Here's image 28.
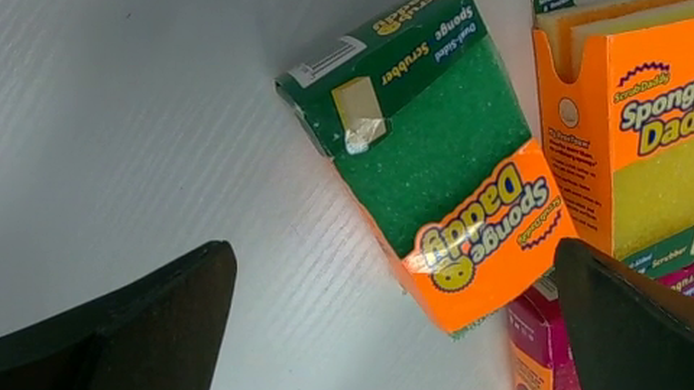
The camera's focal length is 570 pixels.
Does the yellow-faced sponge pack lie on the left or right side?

Right

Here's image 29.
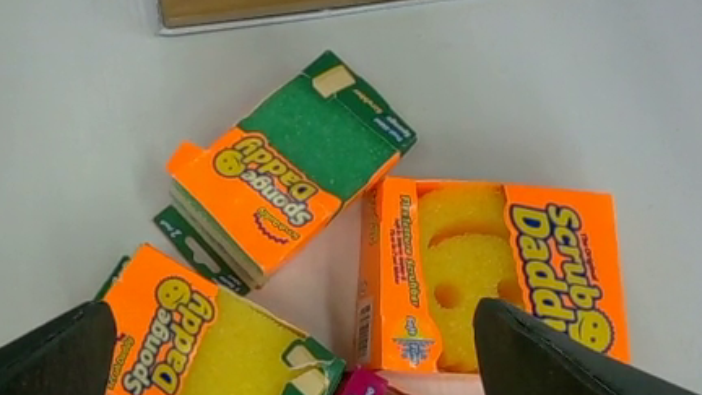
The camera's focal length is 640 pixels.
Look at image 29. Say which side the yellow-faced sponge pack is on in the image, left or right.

Left

